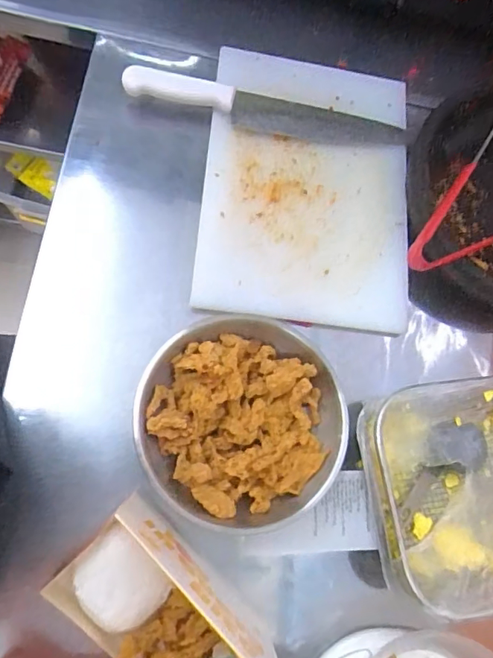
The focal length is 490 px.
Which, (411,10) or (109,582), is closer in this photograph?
(109,582)

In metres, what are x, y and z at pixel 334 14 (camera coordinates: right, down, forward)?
(0.123, -0.442, 0.691)

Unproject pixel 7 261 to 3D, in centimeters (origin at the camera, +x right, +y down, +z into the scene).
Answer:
(-64.0, -18.2, 132.0)

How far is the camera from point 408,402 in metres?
0.498

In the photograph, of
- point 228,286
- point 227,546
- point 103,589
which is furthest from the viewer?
point 228,286

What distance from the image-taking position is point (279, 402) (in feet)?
1.598

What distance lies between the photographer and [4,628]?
1.484ft

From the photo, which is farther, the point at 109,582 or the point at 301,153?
the point at 301,153

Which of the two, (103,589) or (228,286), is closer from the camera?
(103,589)

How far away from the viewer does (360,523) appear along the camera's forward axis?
522 mm

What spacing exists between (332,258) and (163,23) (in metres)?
0.480

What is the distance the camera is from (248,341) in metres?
0.502

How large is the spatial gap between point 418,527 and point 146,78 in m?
0.578

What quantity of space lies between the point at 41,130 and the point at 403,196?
0.715 m

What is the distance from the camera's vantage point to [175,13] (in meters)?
0.742

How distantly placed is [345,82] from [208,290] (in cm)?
32.7

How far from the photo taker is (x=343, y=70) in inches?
24.90

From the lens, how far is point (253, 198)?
1.879 feet

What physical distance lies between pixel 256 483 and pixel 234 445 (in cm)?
4.1

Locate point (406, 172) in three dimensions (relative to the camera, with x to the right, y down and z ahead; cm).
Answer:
(19.6, -19.2, 60.7)

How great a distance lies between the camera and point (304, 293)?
562 mm

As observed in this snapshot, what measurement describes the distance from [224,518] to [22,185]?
0.927 m

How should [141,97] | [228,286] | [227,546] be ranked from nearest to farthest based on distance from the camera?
[227,546]
[228,286]
[141,97]
